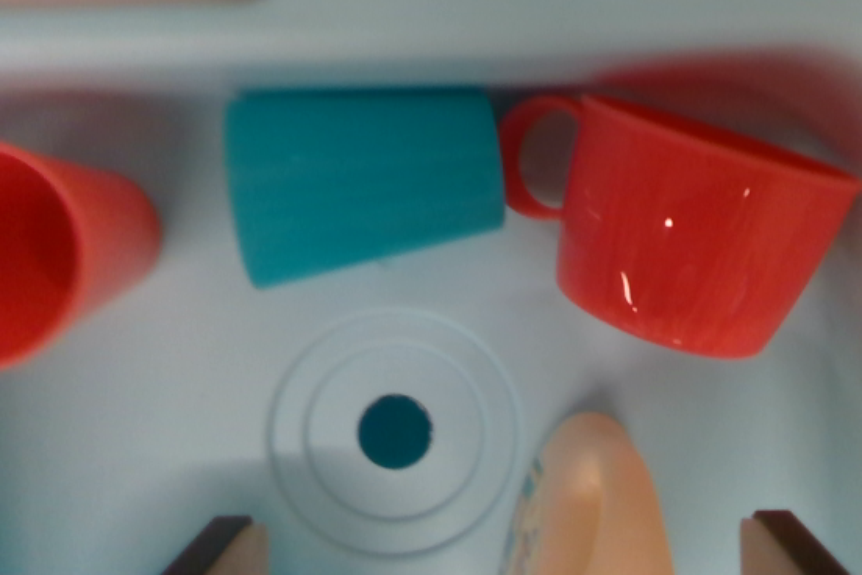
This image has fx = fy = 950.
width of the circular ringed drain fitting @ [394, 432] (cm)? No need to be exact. ~6 centimeters
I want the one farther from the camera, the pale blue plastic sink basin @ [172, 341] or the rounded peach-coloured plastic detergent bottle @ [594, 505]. The pale blue plastic sink basin
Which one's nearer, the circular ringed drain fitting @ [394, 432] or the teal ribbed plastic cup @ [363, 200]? The teal ribbed plastic cup
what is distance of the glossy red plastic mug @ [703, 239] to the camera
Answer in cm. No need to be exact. ~18 centimeters
